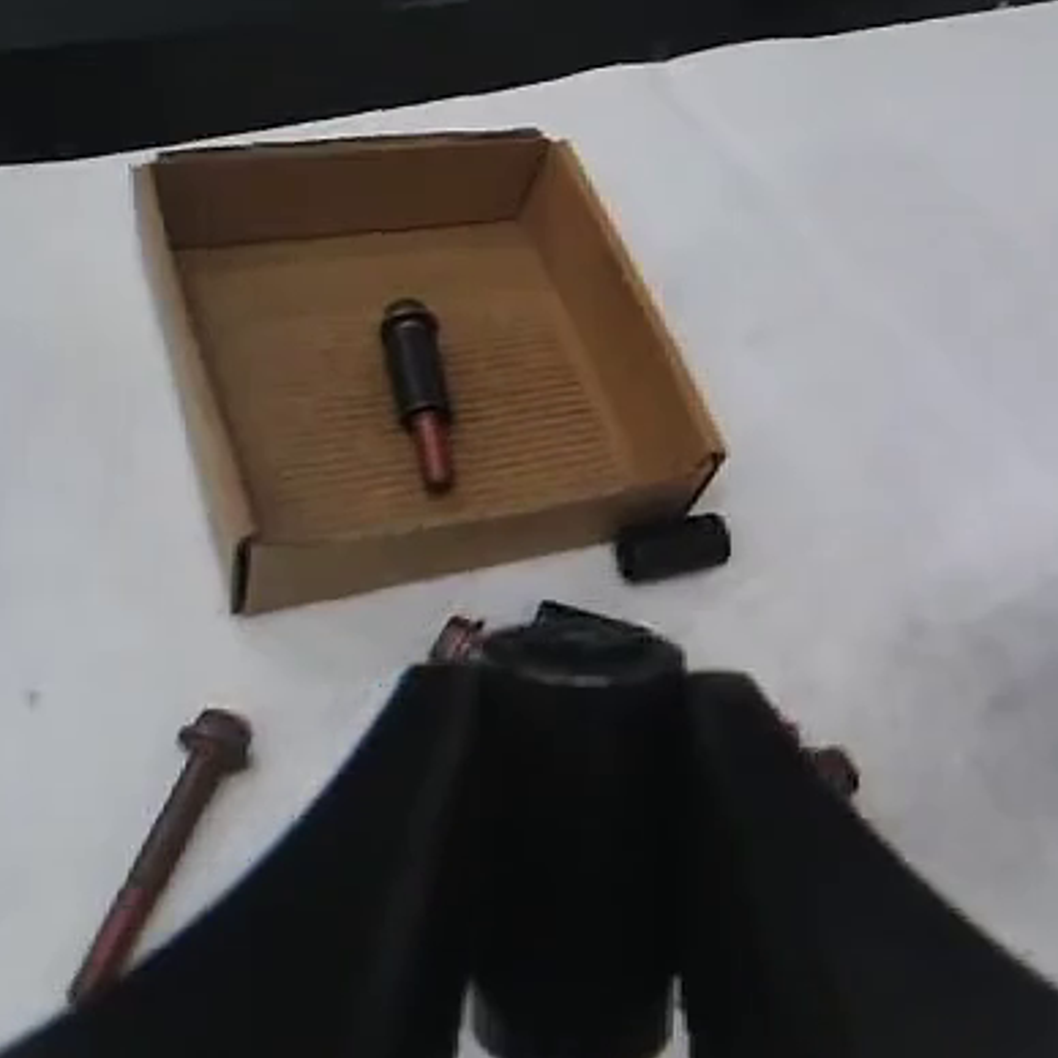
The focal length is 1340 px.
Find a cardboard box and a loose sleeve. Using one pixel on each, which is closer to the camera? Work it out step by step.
Cardboard box: at (205, 399), depth ≈ 38.7 cm
Loose sleeve: at (672, 546), depth ≈ 42.8 cm
Depths: 38.7 < 42.8
Answer: cardboard box
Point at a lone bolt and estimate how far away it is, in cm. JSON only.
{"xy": [154, 863], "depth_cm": 33.2}
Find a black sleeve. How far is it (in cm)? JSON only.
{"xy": [563, 909], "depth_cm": 10.3}
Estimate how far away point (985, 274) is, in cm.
58.0
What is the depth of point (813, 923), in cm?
7.7
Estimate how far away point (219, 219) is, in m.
0.471
